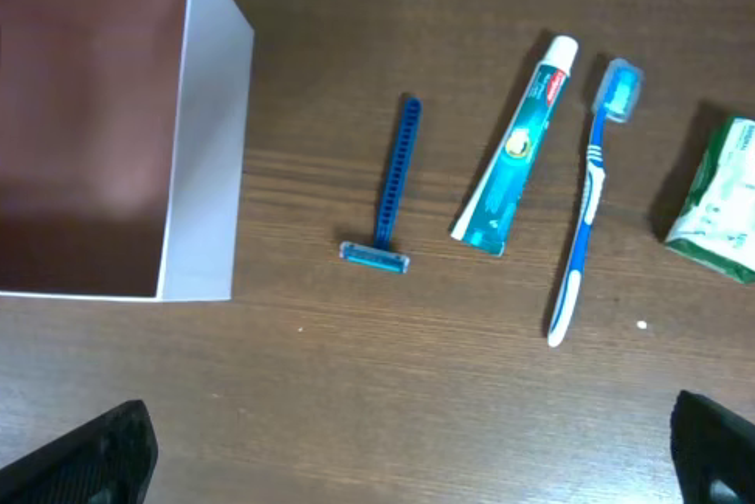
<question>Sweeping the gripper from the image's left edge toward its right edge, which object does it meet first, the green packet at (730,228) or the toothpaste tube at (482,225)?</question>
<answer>The toothpaste tube</answer>
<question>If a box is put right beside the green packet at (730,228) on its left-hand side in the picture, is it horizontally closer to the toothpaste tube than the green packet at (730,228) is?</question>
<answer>Yes</answer>
